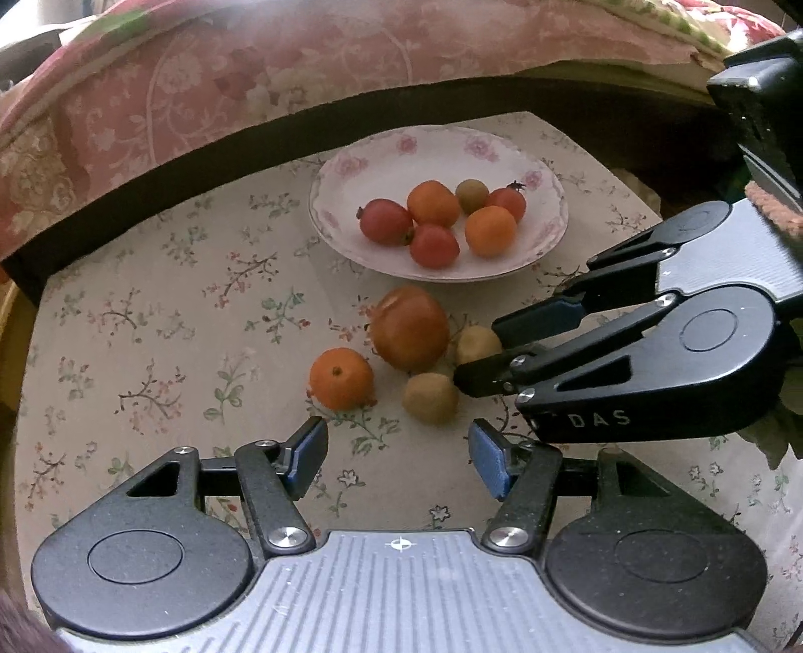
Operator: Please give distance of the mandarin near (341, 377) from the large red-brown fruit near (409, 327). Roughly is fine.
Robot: approximately 4 cm
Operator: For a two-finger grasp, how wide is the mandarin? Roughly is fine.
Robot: approximately 3 cm
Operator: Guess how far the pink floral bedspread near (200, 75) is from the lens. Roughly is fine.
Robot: approximately 23 cm
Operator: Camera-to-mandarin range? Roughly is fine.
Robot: approximately 18 cm
